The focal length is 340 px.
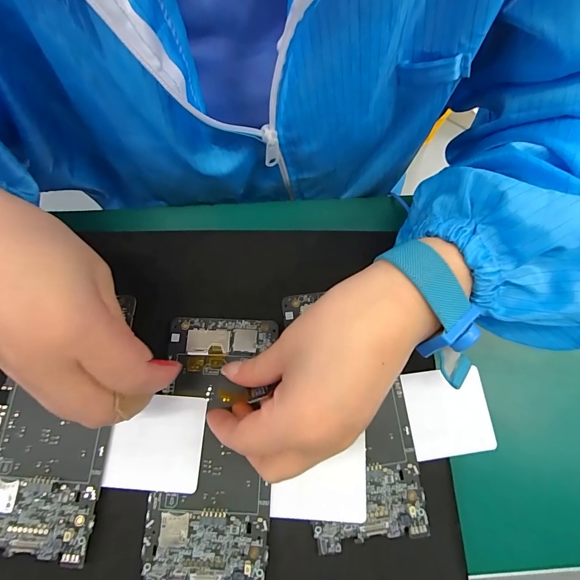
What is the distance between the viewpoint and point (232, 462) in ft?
0.691

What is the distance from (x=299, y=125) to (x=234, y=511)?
24.6 cm

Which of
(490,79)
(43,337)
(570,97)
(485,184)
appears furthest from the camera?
(490,79)

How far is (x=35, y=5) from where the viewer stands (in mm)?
170

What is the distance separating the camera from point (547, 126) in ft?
0.679

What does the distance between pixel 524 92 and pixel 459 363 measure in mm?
167

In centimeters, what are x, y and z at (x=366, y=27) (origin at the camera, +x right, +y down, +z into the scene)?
(4.0, -13.7, 18.0)

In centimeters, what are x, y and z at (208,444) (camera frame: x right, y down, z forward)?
(-5.1, 9.6, 21.2)

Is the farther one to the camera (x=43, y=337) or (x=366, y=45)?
(x=366, y=45)

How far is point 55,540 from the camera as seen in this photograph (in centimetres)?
19.5

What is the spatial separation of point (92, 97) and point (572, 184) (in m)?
0.272

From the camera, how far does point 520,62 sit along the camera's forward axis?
0.203 metres

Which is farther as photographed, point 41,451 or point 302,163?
point 302,163

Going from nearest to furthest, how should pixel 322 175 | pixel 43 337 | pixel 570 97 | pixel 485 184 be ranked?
pixel 43 337
pixel 485 184
pixel 570 97
pixel 322 175

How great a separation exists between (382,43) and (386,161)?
91 millimetres

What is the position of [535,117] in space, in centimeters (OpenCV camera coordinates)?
(14.7, -10.3, 20.7)

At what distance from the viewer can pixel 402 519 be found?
0.208m

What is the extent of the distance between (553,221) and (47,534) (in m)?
0.312

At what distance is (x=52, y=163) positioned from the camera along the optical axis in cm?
24.4

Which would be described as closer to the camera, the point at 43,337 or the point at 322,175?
the point at 43,337

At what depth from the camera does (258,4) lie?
17.6 cm

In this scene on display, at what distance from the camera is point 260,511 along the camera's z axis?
0.203 meters

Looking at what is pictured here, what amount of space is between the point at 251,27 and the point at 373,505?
28.5 cm
